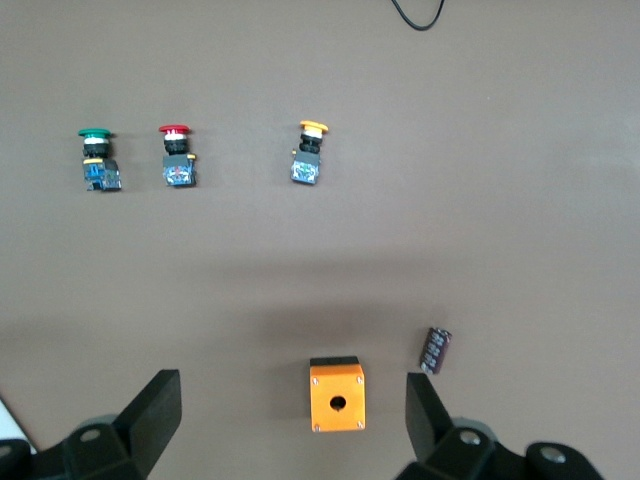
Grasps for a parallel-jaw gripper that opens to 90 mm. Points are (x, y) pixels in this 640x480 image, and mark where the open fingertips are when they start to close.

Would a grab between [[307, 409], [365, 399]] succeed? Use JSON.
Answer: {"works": true}

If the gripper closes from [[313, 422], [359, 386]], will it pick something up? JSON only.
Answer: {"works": false, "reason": "finger_hits_object"}

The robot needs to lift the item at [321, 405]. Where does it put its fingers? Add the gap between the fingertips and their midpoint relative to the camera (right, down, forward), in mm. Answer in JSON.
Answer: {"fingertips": [[304, 393], [367, 390]], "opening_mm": 90, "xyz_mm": [19, 215, 552]}

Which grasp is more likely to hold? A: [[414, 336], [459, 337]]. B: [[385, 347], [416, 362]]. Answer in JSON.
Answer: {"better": "A", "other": "misses"}

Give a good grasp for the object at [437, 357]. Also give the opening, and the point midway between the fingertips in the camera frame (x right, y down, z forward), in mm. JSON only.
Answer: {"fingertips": [[418, 339], [448, 355]], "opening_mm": 52, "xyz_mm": [165, 158, 575]}

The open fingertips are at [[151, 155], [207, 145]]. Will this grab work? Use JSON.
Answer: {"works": true}

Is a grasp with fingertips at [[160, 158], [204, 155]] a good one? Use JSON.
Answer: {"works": true}

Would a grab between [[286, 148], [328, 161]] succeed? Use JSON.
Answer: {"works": true}

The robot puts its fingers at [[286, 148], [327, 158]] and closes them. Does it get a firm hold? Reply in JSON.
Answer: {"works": true}

